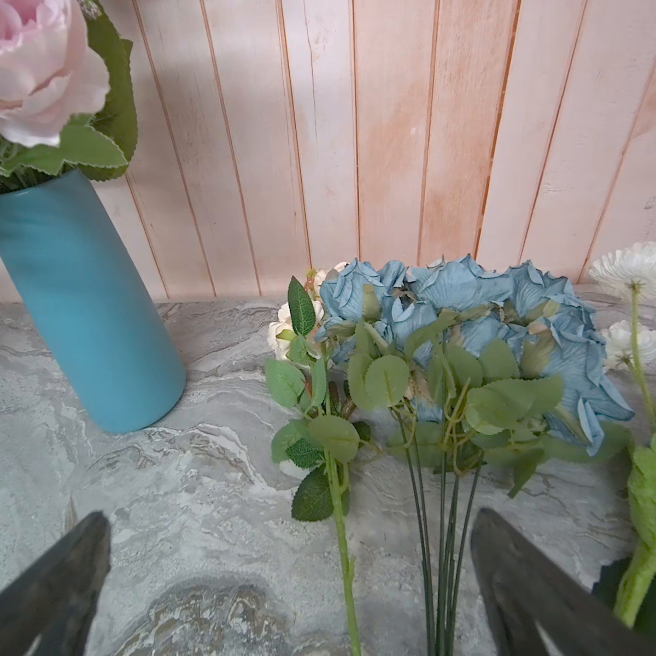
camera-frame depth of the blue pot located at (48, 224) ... 241 mm
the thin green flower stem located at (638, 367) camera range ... 282 mm
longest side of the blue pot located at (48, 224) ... 203 mm
